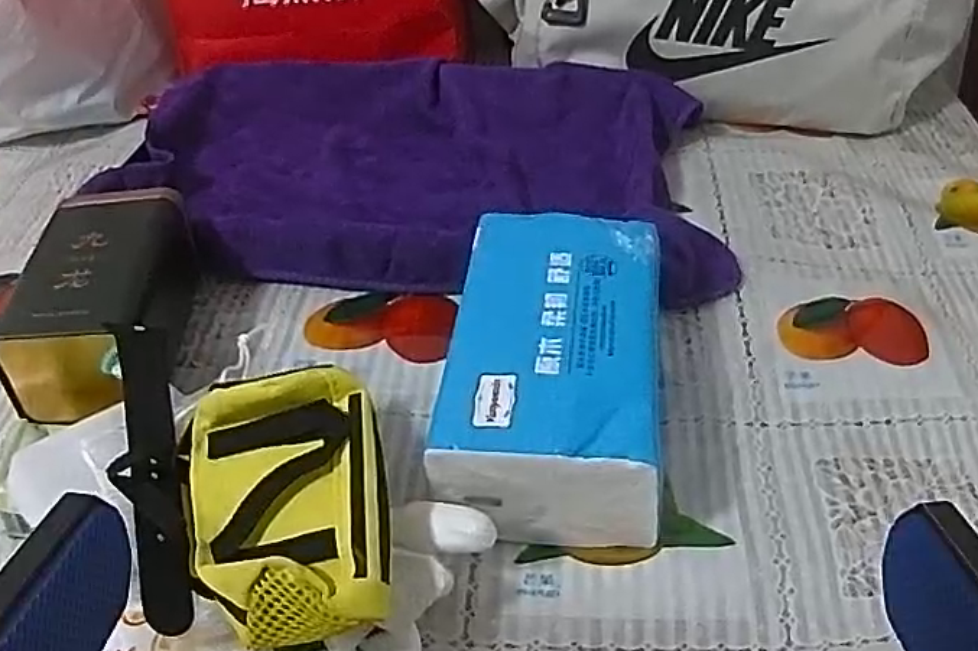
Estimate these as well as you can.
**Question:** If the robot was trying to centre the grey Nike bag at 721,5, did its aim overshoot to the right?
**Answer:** no

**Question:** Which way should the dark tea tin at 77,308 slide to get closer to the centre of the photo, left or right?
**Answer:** right

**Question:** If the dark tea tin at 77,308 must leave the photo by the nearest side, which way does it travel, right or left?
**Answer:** left

